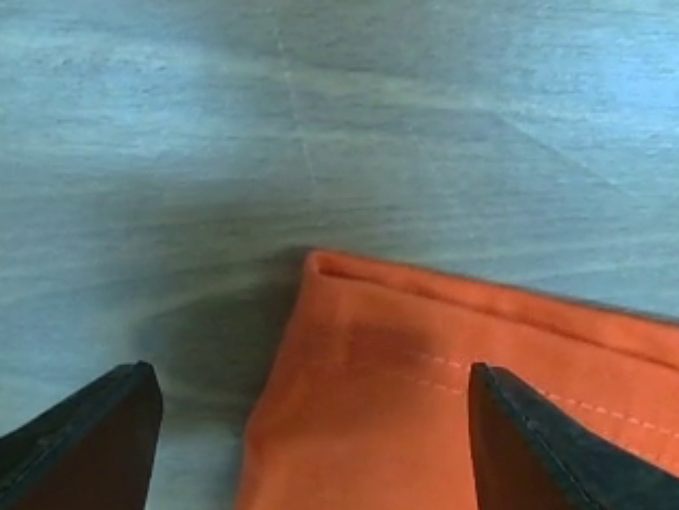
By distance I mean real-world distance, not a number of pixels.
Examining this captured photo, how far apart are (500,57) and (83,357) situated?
9.7 cm

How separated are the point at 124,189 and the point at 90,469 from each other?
0.061 meters

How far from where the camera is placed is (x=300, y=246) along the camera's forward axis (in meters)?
0.162

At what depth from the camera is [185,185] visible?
0.158 metres

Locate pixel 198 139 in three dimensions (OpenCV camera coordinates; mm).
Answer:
(-26, -21, 156)

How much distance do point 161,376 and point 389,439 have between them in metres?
0.047

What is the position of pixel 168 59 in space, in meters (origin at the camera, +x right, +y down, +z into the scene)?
(-0.031, -0.035, 0.153)

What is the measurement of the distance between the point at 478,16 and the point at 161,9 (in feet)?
0.185

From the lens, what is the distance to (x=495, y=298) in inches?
6.52

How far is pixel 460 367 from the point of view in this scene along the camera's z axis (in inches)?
6.59

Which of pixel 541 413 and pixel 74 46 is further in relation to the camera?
pixel 74 46

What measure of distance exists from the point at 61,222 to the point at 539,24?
0.311 feet

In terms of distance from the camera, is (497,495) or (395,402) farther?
(395,402)

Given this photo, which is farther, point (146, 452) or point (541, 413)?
point (146, 452)

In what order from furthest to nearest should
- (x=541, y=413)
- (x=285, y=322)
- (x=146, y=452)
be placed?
(x=285, y=322) → (x=146, y=452) → (x=541, y=413)

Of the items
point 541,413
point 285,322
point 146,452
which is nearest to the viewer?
point 541,413

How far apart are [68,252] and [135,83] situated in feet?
0.112

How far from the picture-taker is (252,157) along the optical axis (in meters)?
0.158

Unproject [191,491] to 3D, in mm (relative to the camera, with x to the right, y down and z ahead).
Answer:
(-30, 48, 172)

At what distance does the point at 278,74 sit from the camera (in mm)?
155

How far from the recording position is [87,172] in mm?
156

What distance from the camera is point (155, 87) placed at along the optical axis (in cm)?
15.4

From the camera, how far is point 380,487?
6.79 inches
